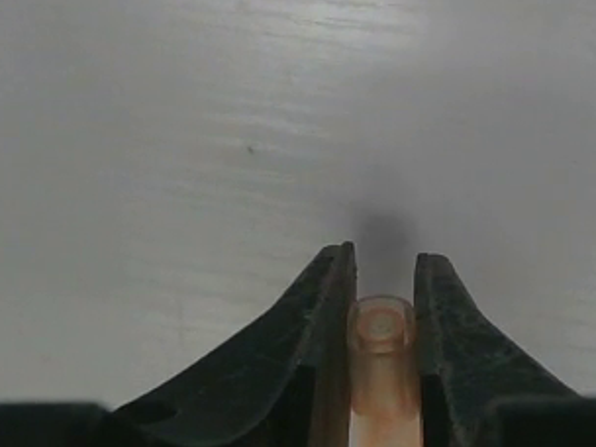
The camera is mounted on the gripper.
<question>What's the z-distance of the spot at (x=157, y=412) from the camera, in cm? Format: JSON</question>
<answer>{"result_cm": 8}</answer>
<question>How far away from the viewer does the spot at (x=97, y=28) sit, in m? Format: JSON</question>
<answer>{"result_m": 0.16}</answer>
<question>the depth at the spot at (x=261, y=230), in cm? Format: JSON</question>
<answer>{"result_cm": 16}</answer>
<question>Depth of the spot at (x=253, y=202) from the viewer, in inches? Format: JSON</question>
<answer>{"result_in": 6}</answer>
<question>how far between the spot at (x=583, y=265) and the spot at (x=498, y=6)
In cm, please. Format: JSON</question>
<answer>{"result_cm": 6}</answer>
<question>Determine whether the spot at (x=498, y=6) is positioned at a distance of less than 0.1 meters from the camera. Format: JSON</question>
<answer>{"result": false}</answer>
